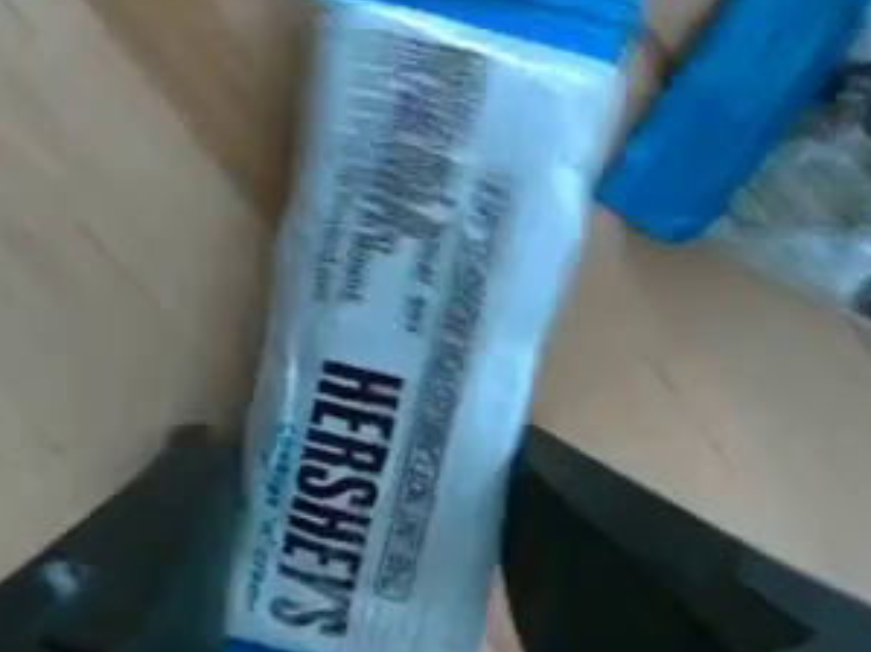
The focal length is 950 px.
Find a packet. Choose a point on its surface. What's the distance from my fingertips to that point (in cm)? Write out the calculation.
Where the fingertips would meet: at (388, 477), depth ≈ 10.9 cm
Packet: at (479, 24), depth ≈ 9.1 cm
Ahead = object depth − fingertip depth = 9.1 − 10.9 = -1.8 cm
Right of the fingertips ≈ 0.7 cm
Down from the fingertips ≈ -4.6 cm
Total distance = √(ahead² + right² + down²) = √((-1.8)² + 0.7² + (-4.6)²) = 5.0 cm
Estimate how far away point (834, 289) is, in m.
0.105
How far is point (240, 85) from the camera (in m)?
0.103
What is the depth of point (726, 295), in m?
0.114
